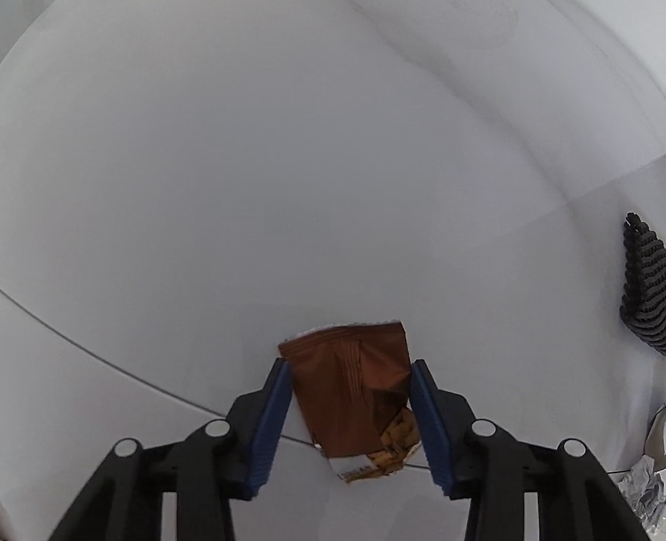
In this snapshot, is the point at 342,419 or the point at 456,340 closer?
the point at 342,419

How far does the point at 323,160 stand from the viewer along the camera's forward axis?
143 mm

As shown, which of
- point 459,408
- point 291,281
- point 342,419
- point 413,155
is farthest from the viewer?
point 413,155

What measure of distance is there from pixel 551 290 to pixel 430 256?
81 mm

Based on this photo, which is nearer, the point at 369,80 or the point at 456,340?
the point at 456,340

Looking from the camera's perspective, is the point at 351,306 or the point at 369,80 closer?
the point at 351,306

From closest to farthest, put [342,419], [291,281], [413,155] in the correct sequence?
[342,419], [291,281], [413,155]

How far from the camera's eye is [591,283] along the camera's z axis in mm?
155

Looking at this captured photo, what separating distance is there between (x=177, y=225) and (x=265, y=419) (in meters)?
0.092

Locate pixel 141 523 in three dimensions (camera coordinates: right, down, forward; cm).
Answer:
(-4.6, 5.6, 4.4)

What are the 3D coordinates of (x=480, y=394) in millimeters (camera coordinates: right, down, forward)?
(71, 59, 131)

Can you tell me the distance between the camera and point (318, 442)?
0.112m

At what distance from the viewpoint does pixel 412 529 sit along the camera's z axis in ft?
0.370

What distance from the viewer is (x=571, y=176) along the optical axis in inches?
6.69

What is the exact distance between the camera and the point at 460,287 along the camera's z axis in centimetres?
14.0

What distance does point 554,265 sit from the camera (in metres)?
0.152

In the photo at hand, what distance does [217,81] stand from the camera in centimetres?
14.6

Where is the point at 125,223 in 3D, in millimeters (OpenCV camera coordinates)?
(-98, -24, 124)

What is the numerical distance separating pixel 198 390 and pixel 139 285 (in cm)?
5.3

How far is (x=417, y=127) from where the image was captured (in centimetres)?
15.5

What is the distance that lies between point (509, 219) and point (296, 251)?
114mm

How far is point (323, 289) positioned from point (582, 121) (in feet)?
0.885

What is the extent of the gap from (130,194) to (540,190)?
0.748 feet
